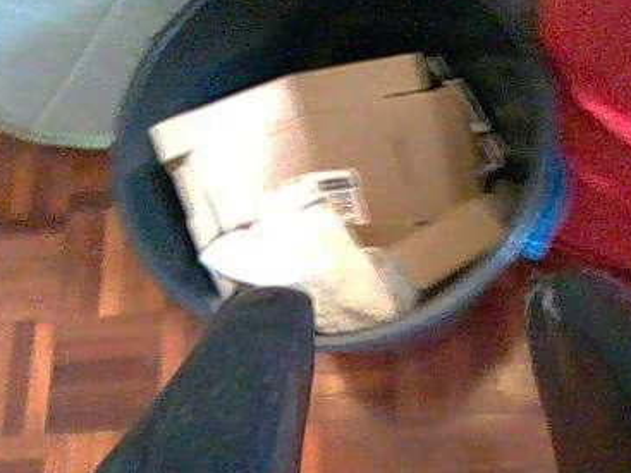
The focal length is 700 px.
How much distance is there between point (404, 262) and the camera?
465 millimetres

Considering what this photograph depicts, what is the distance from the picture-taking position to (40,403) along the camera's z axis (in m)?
0.730

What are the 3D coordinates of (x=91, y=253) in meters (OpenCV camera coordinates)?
(-0.238, 0.020, 0.763)

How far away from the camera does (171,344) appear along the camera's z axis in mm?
717

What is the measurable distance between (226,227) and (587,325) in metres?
0.423

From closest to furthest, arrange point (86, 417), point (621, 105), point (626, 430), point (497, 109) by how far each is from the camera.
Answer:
point (626, 430), point (621, 105), point (497, 109), point (86, 417)

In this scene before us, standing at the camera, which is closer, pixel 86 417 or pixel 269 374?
pixel 269 374

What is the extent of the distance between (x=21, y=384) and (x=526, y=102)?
59.1 cm

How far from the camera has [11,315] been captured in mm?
766

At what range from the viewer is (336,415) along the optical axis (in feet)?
2.139

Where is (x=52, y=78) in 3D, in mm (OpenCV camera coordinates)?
(-226, -137, 624)

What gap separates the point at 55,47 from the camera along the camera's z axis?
57.0 cm

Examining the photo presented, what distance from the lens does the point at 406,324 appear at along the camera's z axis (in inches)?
16.09

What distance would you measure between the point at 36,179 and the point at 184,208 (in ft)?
1.244

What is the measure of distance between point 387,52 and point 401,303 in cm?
21.3

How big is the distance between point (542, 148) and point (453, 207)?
95mm

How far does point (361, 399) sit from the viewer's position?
2.132 feet

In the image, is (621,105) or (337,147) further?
(337,147)

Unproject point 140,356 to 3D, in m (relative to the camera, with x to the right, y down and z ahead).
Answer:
(-0.178, 0.125, 0.717)

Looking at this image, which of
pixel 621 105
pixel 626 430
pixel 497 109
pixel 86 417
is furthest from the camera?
pixel 86 417

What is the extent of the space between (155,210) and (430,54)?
0.783ft

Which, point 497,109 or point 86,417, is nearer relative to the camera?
point 497,109

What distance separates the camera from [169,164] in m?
0.487
